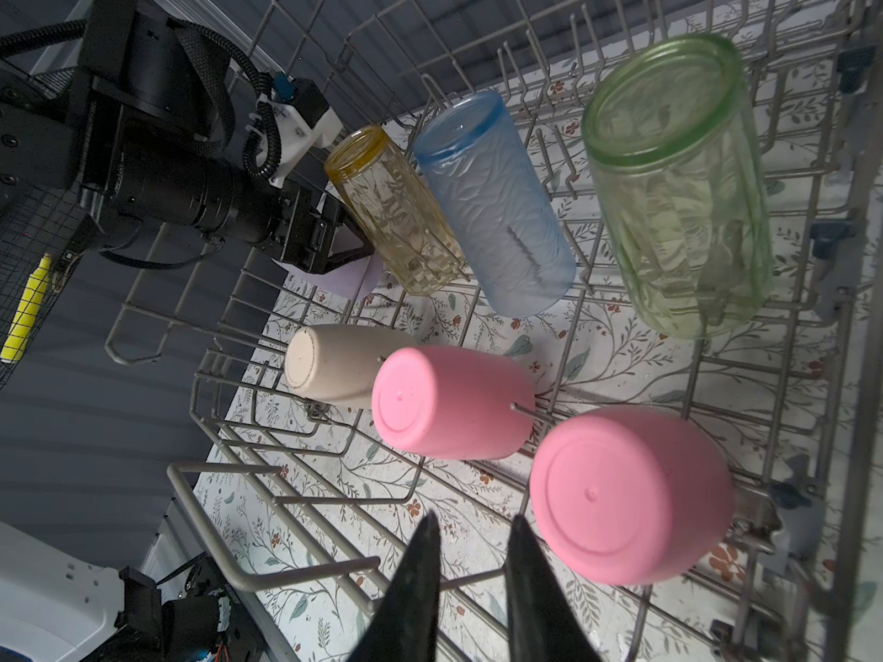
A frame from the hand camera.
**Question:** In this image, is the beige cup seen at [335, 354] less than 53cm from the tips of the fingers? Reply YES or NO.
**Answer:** YES.

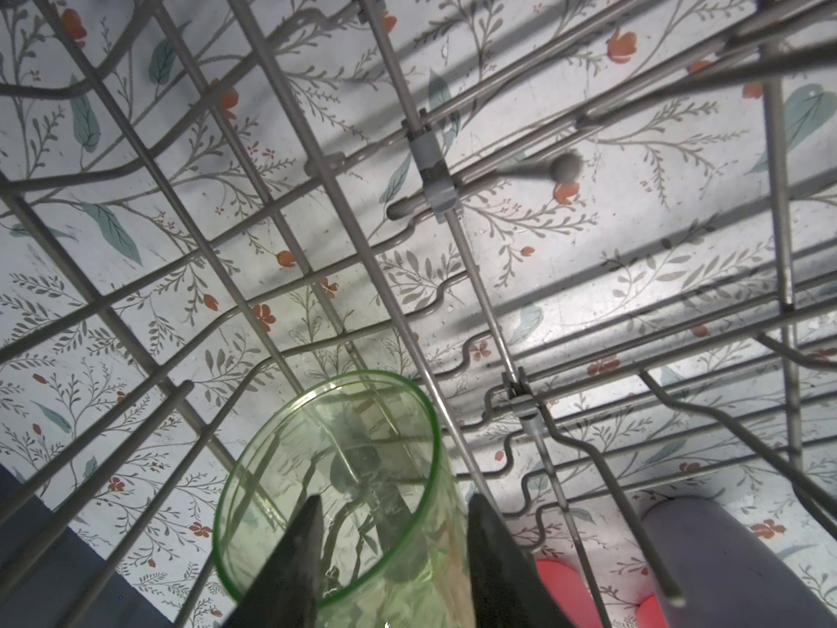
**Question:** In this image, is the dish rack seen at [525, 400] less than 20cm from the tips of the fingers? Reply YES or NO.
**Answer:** YES.

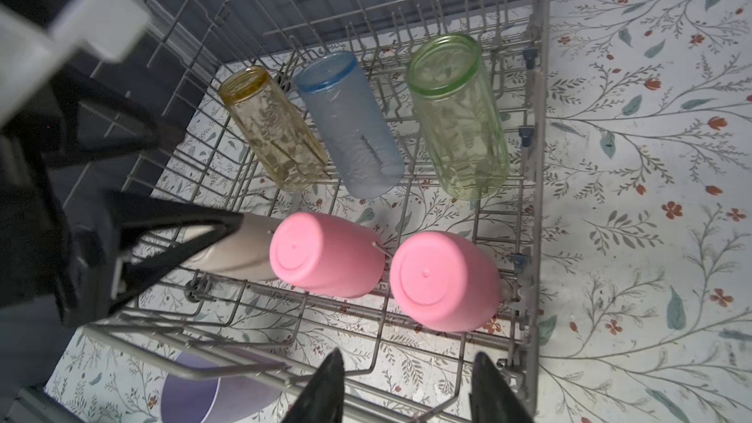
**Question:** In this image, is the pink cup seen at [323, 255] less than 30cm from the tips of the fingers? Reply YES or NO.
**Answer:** YES.

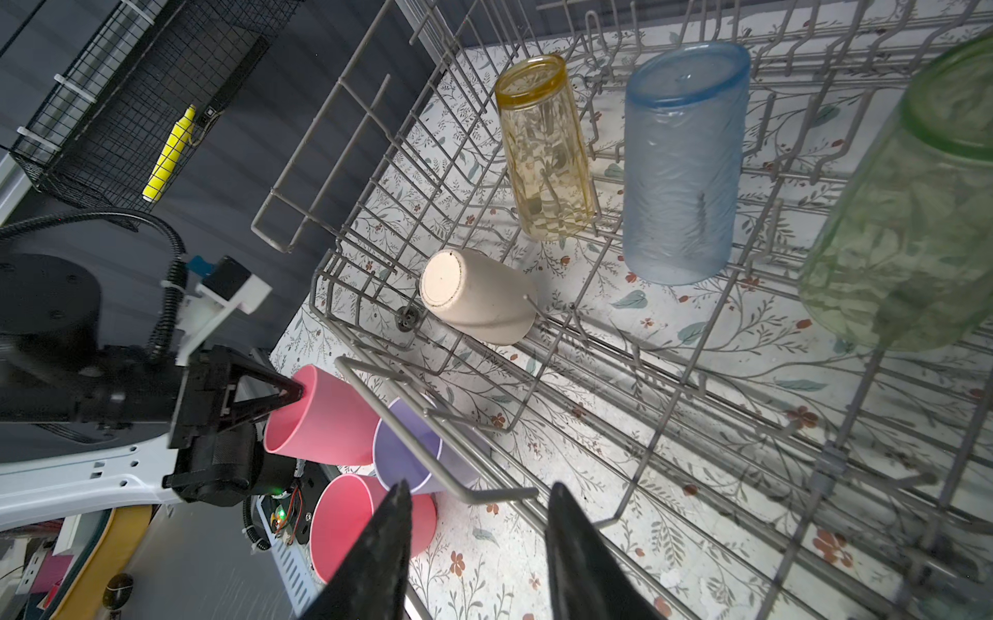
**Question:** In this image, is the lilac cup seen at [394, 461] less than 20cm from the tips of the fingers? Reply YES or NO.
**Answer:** NO.

